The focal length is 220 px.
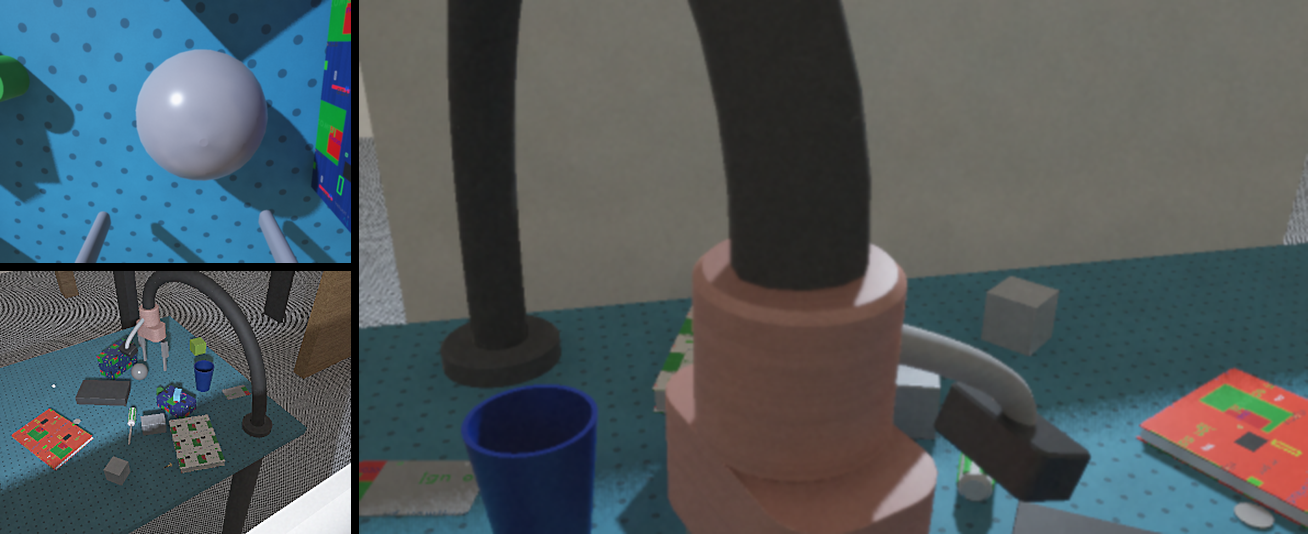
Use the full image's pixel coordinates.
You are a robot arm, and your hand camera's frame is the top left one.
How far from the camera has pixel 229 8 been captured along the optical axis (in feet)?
0.383

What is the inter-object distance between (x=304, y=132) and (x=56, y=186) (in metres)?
0.177

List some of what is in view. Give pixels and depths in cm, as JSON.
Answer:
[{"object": "ball", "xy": [201, 115], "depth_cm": 7.7}]

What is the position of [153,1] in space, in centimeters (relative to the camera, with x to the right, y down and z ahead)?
(-1.2, -6.9, 11.8)

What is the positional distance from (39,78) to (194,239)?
0.529 feet

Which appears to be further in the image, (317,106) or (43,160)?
(43,160)

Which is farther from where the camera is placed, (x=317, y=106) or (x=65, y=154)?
(x=65, y=154)

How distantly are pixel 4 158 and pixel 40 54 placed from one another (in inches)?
3.29

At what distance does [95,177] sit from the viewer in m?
0.161

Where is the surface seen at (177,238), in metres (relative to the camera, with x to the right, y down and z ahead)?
(0.002, 0.087, 0.179)

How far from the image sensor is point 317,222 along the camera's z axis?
0.544ft

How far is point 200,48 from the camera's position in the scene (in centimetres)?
12.5

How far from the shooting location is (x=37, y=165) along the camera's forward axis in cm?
16.0

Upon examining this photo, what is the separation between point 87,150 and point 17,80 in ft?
0.190

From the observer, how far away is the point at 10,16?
0.124 meters

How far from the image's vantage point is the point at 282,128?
140mm

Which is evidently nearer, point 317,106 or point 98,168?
point 317,106

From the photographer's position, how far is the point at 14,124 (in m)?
0.149
